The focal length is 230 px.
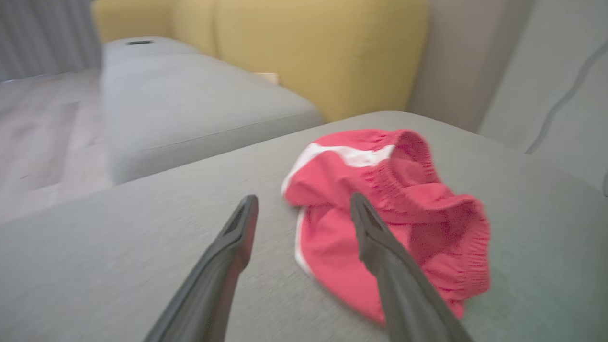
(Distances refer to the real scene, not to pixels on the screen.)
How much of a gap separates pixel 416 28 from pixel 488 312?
0.756 meters

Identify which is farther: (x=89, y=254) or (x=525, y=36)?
(x=525, y=36)

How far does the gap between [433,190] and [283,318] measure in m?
0.159

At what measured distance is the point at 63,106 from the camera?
1.635m

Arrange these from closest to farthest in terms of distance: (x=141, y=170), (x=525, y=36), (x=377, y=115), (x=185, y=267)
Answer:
(x=185, y=267) → (x=141, y=170) → (x=377, y=115) → (x=525, y=36)

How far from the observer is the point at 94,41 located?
265.9 centimetres

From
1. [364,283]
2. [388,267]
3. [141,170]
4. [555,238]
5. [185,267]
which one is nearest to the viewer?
[388,267]

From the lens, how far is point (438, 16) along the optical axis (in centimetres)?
71.3

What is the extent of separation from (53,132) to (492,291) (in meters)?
1.989

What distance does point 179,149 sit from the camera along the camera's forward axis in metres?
0.510

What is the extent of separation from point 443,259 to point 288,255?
0.132 metres

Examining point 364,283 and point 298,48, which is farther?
point 298,48

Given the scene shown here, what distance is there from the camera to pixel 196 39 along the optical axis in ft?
5.667

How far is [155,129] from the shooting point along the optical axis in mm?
519

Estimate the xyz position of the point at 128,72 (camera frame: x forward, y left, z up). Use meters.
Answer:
(0.891, 0.679, 0.380)

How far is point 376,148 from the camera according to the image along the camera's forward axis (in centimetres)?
22.2

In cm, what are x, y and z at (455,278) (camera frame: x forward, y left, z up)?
(17.7, -11.9, -8.4)

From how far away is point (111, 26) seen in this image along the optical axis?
6.825 feet

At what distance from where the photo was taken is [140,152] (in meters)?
0.481

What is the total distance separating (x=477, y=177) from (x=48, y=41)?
3.961 m

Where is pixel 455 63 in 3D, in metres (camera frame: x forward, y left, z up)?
(0.722, -0.468, 0.334)

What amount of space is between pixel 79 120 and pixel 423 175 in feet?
6.546

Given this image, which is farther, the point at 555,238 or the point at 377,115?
the point at 377,115
